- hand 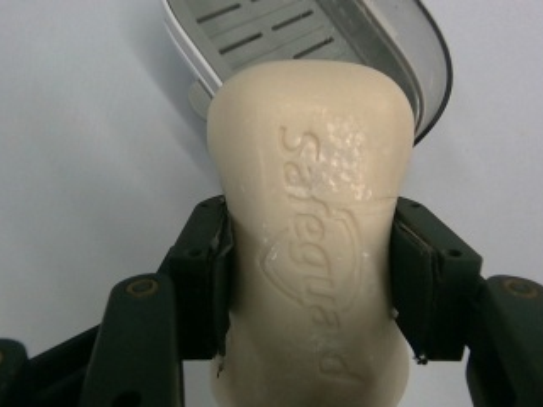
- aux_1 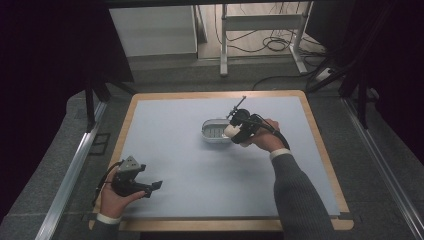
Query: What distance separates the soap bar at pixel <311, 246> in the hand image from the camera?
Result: 81 millimeters.
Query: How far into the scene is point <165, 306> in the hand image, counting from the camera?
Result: 63 millimeters.
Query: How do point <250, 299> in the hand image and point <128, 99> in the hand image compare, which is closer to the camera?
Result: Point <250, 299> in the hand image.
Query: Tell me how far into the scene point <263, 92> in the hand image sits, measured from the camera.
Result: 80 millimeters.
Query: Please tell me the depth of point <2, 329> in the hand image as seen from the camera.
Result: 172 millimeters.
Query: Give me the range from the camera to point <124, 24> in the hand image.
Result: 193 millimeters.
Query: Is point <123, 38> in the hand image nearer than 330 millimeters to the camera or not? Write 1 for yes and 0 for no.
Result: 1
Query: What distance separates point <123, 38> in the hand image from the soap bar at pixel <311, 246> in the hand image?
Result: 170 millimeters.
